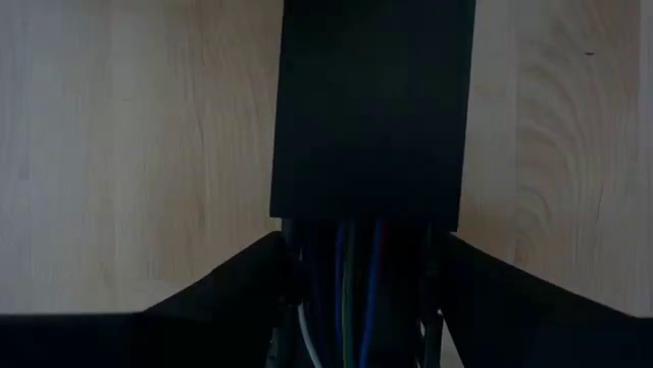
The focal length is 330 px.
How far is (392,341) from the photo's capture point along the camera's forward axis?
0.10 m

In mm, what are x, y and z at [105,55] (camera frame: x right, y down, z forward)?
(-98, -57, 143)

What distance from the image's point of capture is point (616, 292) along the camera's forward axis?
121mm

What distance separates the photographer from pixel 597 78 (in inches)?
4.81

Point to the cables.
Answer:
(348,306)

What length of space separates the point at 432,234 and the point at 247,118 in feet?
0.28

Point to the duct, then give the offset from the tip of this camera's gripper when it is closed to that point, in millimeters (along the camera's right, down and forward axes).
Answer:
[291, 255], offset (-22, 2, -8)

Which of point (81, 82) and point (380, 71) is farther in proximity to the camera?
point (81, 82)

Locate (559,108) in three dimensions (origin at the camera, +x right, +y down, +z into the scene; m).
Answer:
(0.087, -0.030, 0.124)

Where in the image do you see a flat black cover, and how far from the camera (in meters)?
(372, 102), 0.091 meters

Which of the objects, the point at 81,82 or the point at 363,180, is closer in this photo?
the point at 363,180

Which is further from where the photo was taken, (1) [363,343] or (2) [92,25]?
(2) [92,25]

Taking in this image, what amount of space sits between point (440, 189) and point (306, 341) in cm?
6.1

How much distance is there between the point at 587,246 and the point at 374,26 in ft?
0.37

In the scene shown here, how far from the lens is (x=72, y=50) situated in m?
0.14

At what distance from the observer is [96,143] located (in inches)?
5.70

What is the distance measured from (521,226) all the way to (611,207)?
0.107 feet

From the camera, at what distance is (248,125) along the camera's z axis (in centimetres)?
13.6

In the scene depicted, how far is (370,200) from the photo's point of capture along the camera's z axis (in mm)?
89

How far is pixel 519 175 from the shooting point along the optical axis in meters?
0.13
